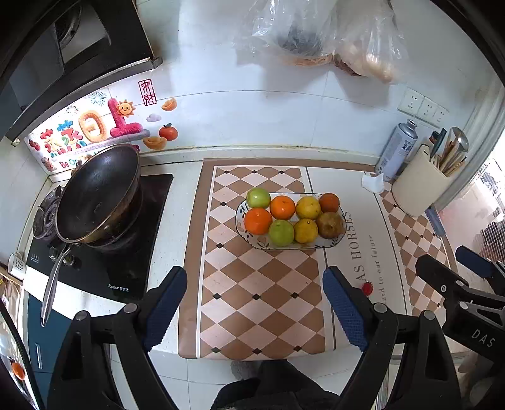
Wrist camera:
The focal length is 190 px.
**Width of the green apple at pixel 258,198 please. No need to be exact.**
6 centimetres

**Tell me the distance between the camera and the spray can. No need to be exact.**
42 centimetres

**distance camera the cream utensil holder
No need to be exact.**
41 centimetres

**depth of the green apple at pixel 258,198
No need to be exact.**
44 centimetres

